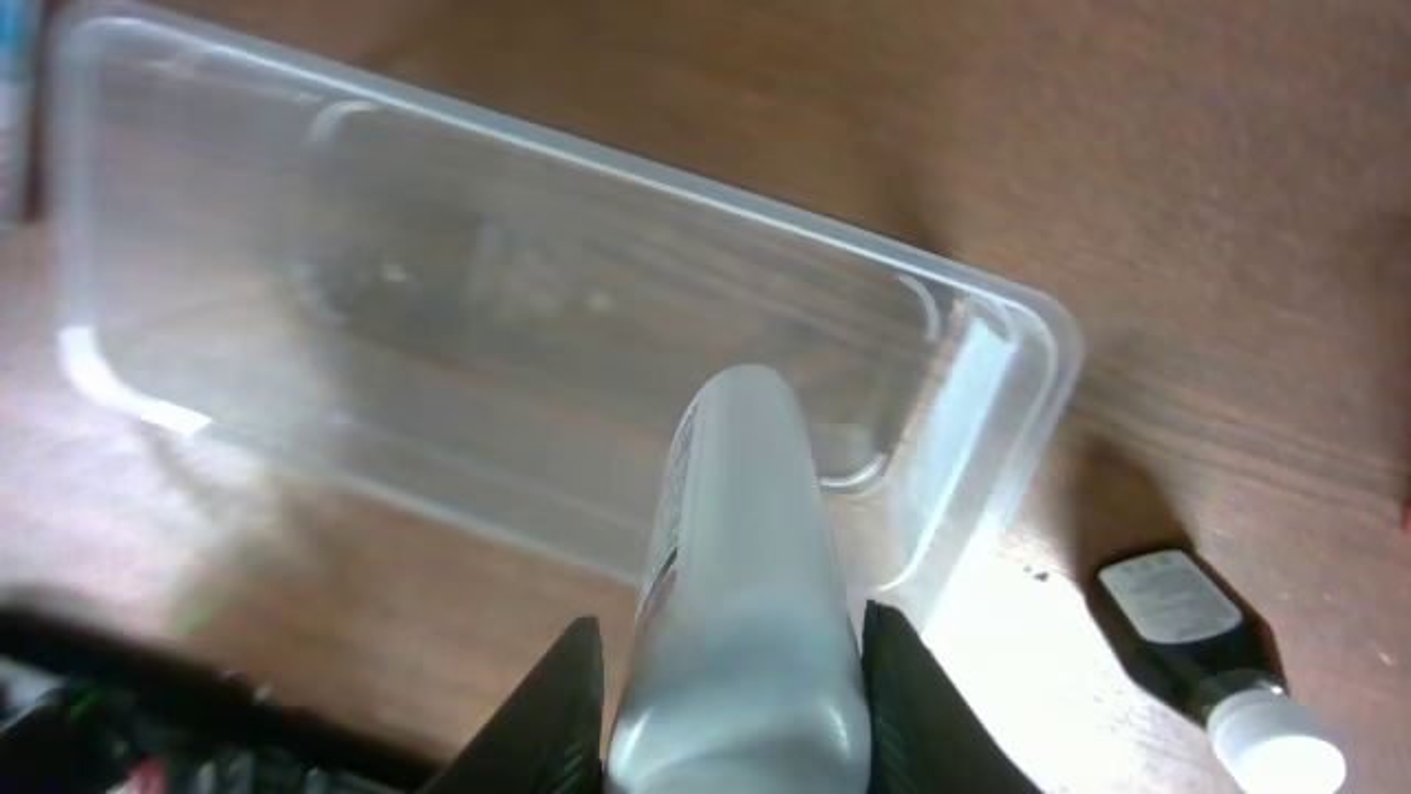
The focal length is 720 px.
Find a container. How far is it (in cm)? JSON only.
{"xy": [400, 287], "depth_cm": 33.1}
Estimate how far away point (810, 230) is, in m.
0.297
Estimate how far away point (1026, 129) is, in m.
0.274
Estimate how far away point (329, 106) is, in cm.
30.9
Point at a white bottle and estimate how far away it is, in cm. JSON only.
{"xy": [741, 709], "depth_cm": 7.5}
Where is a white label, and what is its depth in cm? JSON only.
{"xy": [1178, 609], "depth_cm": 27.7}
